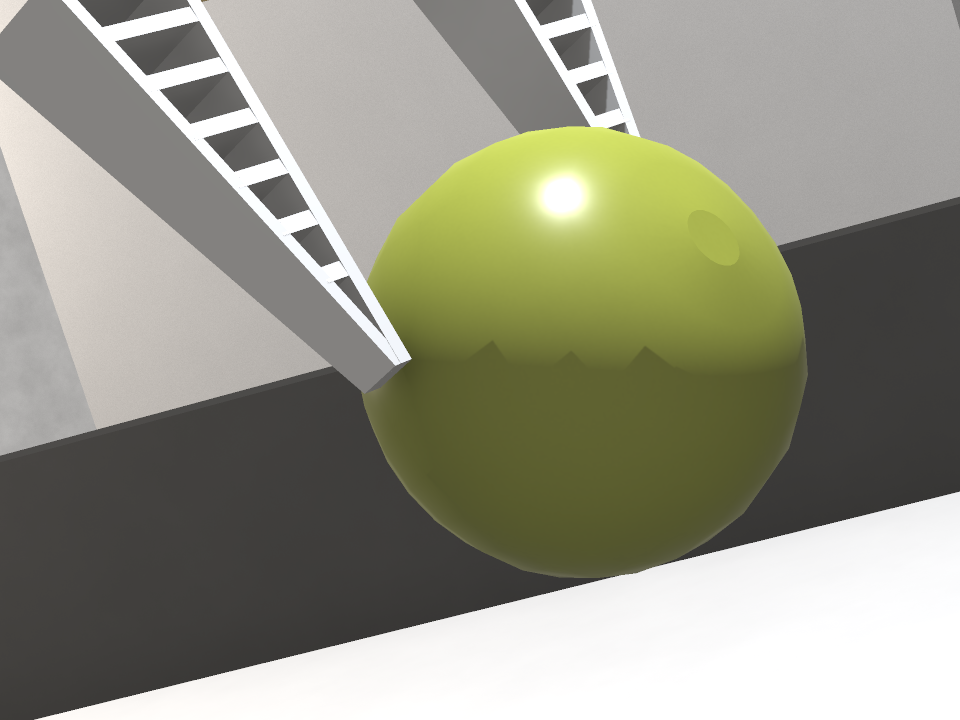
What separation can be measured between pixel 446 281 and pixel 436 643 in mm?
1103

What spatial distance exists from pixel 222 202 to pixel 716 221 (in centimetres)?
8.7

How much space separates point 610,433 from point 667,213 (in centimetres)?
4.1

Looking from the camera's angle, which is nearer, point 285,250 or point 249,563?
point 285,250

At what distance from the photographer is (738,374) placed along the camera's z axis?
548mm

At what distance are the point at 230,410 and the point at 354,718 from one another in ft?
0.680

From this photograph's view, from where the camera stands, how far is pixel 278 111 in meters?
1.711

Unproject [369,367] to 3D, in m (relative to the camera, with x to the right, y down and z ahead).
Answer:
(-0.019, 0.001, 0.547)

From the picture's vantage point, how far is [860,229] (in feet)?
5.227

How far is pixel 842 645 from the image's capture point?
1.424m

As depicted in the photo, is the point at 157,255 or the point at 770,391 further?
the point at 157,255

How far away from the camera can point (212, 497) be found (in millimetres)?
1691

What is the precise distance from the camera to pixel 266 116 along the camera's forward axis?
0.554 metres

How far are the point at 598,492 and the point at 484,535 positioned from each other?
0.086 feet

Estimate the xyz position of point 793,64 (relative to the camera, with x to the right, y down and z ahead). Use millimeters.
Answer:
(163, -154, 1653)

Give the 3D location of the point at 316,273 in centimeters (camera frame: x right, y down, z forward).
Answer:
(-2.8, -1.5, 54.3)

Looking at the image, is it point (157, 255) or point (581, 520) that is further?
point (157, 255)

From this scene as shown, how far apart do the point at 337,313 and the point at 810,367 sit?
1.085 meters

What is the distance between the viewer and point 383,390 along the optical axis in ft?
1.833

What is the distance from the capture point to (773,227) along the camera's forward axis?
167.5 centimetres

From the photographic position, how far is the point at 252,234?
543 millimetres
